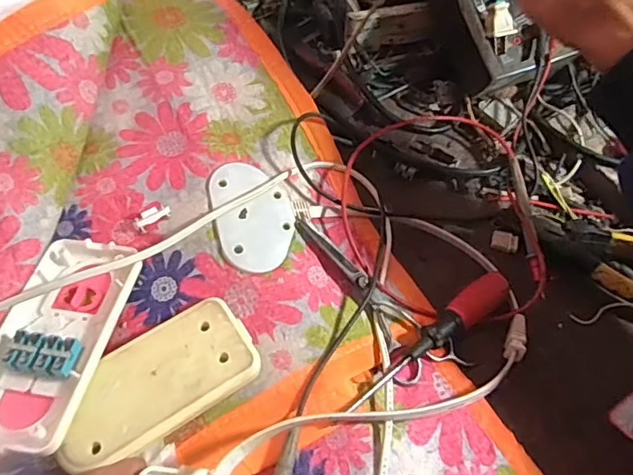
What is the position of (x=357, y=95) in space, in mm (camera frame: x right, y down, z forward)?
(38, -131, 477)

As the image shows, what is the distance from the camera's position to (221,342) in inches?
11.92

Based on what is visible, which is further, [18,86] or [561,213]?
[561,213]

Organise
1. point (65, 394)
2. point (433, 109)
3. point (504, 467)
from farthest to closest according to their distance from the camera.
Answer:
point (433, 109)
point (504, 467)
point (65, 394)

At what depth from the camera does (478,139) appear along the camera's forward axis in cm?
47.4

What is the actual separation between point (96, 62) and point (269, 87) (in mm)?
127

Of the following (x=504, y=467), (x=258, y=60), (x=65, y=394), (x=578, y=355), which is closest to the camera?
(x=65, y=394)

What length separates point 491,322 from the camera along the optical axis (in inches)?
14.61

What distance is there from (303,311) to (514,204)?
7.97 inches

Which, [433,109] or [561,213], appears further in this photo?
[433,109]

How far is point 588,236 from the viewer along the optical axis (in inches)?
15.68

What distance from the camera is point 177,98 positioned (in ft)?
1.283

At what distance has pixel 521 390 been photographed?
34.6cm

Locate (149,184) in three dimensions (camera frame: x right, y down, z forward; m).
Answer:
(-0.116, -0.037, 0.358)

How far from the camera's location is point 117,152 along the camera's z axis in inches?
14.51

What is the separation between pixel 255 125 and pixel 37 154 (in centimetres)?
15.1

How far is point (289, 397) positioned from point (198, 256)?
0.351ft

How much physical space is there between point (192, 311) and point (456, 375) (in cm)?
18.0

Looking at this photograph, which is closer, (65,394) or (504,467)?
(65,394)

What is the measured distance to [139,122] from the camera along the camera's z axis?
38.5 cm

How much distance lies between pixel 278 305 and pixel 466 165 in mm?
229

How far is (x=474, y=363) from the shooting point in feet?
1.163

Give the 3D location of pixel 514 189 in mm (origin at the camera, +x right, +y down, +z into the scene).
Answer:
(163, -39, 424)
